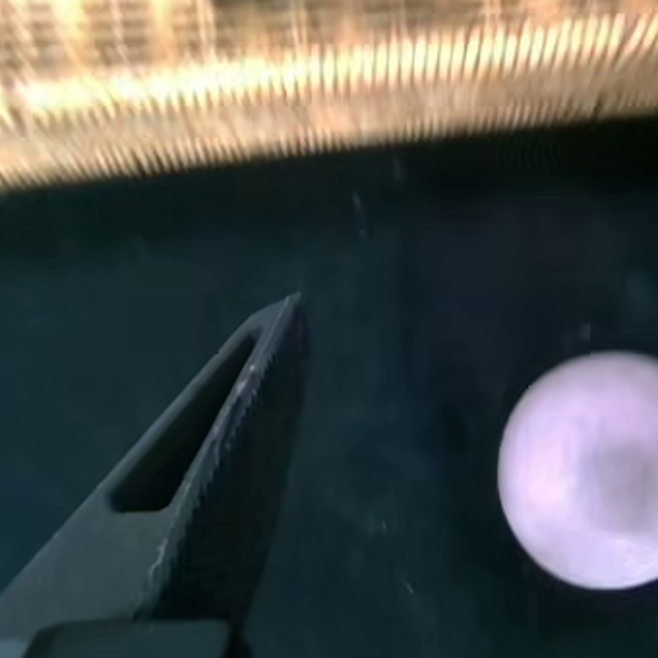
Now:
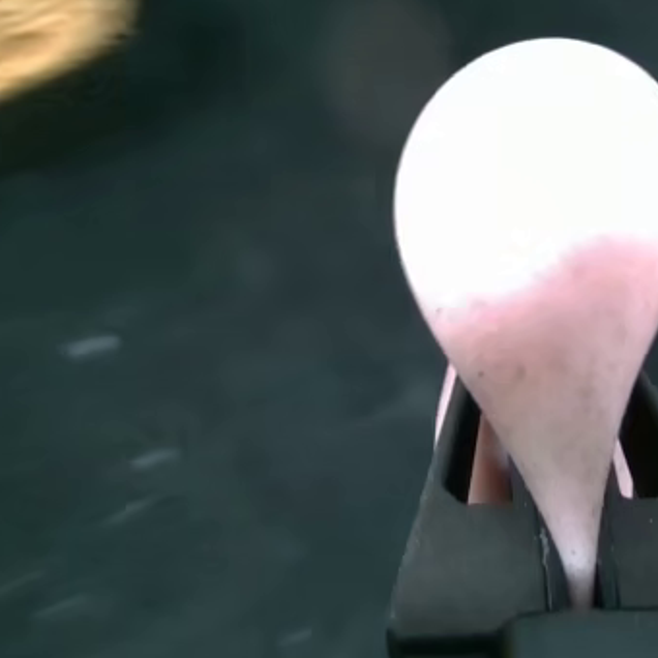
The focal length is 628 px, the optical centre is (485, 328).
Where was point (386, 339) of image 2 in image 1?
out of view
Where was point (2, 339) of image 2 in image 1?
out of view
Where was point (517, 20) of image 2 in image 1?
out of view
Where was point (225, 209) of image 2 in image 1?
out of view
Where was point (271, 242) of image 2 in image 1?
out of view
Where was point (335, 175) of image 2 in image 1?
out of view
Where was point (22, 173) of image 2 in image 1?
out of view
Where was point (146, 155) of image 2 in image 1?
out of view
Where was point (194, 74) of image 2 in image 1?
out of view
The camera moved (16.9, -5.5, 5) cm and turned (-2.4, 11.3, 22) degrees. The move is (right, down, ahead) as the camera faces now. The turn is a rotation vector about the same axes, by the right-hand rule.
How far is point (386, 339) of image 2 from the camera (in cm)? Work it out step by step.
Match in image 1: out of view, so can't triangulate
Depth by eye ≈ 19.9 cm
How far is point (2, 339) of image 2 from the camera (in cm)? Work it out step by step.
Match in image 1: out of view, so can't triangulate
Depth by eye ≈ 17.1 cm
